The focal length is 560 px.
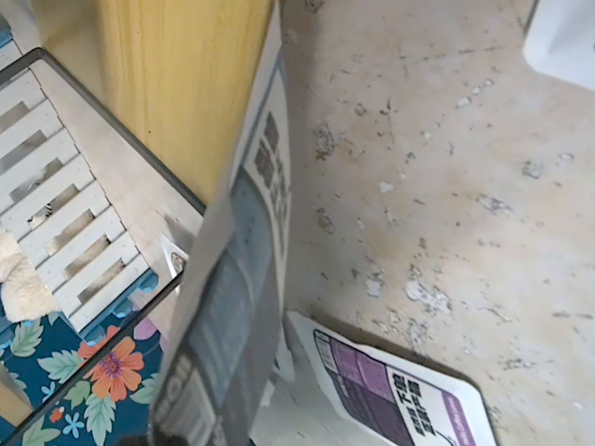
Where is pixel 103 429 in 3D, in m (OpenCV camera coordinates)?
(-0.280, 0.277, 0.807)

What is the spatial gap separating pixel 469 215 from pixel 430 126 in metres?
0.038

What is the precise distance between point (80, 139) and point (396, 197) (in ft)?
1.138

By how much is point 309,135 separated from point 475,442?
0.179 m

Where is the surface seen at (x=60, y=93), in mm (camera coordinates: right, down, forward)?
(-206, -107, 459)

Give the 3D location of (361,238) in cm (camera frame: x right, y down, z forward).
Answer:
(2.7, 0.5, 29.5)

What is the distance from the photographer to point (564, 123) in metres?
0.188

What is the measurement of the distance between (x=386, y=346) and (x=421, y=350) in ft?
0.091

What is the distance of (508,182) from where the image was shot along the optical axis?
21.5 centimetres

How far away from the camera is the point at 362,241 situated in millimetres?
295

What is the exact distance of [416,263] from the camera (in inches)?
11.03

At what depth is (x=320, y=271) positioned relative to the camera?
0.347m

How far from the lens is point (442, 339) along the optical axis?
12.11 inches

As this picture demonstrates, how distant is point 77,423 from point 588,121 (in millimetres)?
789

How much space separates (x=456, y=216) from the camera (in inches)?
9.54

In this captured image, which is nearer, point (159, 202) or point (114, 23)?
point (114, 23)

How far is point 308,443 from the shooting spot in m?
0.590

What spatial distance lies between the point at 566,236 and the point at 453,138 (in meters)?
0.044

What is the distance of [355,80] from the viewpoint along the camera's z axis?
0.738ft
